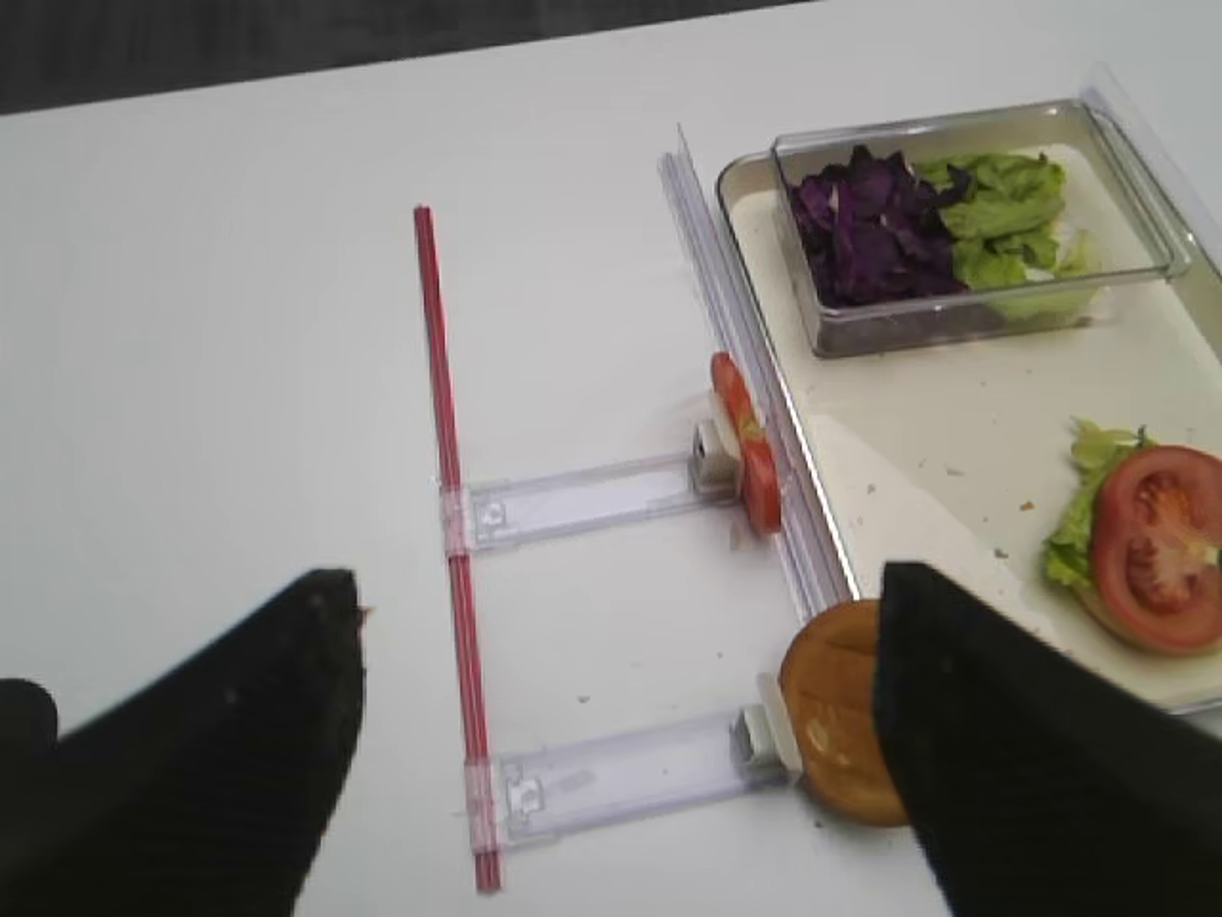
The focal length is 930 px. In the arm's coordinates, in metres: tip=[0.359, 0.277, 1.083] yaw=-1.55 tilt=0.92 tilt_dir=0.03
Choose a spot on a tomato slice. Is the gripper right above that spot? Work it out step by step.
Tomato slice: pixel (1156, 535)
Where the gripper would land: (618, 874)
Error right in the picture ~ 0.245 m
Error up in the picture ~ 0.134 m
Picture right, in the arm's axes = (cos(yaw), sin(yaw)) = (cos(-1.55), sin(-1.55)) = (0.021, -1.000)
Picture up, in the arm's axes = (-sin(yaw), cos(yaw)) = (1.000, 0.021)
Move = error right * picture right + error up * picture up = 0.245 * (0.021, -1.000) + 0.134 * (1.000, 0.021) = (0.139, -0.242) m
Goal = tip + move = (0.359, 0.277) + (0.139, -0.242) = (0.498, 0.035) m
Length of the move = sqrt(0.139**2 + (-0.242)**2) = 0.279 m
Lined up (within 0.02 m)? 0.279 >= 0.02, so no
